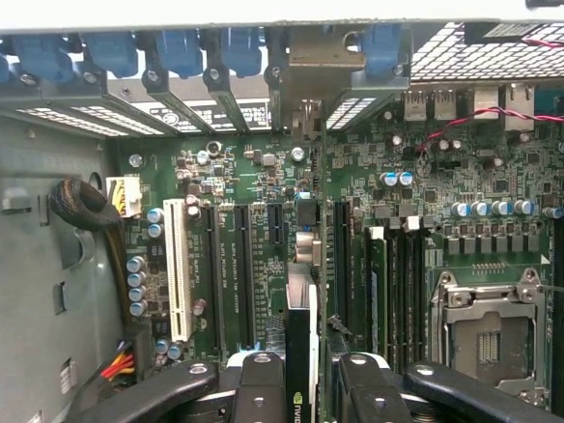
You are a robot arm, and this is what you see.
(1) what depth is the motherboard at x=259, y=170 at
Report lengths in m.
Solution: about 0.237 m
(2) Quick one: depth of the spot at x=538, y=67? Report lengths in m.
Solution: about 0.179 m
(3) what depth is the spot at x=458, y=259 at
Report lengths in m.
Solution: about 0.242 m
(4) Judging from the image, how far is the spot at x=320, y=47 from the motherboard at x=259, y=170? Report lengths in m.
Solution: about 0.126 m
(5) If you stretched a string from the spot at x=26, y=384 straight to the spot at x=458, y=259, how long would it be? Report lengths in m.
Solution: about 0.238 m
(6) Would you say the spot at x=320, y=47 lies more than 0.07 m from where the camera is? Reply YES or NO.
Solution: YES
